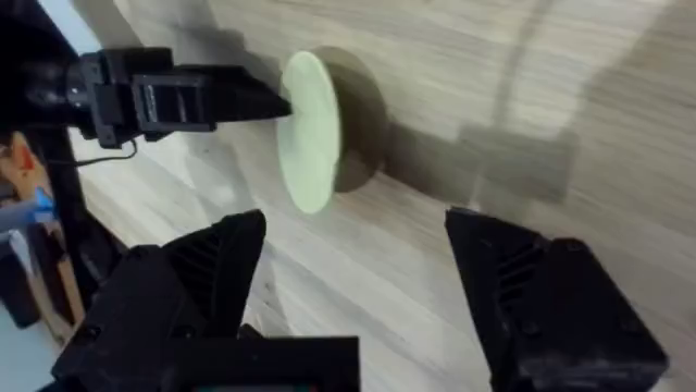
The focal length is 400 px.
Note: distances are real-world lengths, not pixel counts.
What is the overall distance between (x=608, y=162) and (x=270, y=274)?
1.111 feet

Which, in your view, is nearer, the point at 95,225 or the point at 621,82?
the point at 621,82

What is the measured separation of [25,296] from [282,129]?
2.451 meters

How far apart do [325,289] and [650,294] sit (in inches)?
10.06

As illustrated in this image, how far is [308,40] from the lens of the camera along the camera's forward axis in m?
0.293

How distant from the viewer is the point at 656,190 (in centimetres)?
19.4

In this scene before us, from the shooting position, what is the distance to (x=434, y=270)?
29.4 centimetres

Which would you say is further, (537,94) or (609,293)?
(537,94)

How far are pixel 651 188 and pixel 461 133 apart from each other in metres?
0.100

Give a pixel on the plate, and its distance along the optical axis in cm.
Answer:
(308, 130), 29.9 cm

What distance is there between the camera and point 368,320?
36.0 cm

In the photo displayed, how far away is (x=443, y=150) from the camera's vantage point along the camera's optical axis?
0.842ft

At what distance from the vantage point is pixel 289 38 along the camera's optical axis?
11.93 inches

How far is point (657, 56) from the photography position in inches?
6.97

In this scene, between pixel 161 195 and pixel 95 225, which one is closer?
pixel 161 195

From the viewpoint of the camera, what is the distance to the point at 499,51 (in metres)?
0.216

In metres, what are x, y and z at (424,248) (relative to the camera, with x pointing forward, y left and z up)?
(0.293, -0.053, -0.043)

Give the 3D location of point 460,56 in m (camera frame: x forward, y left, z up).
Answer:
(0.230, -0.062, 0.078)
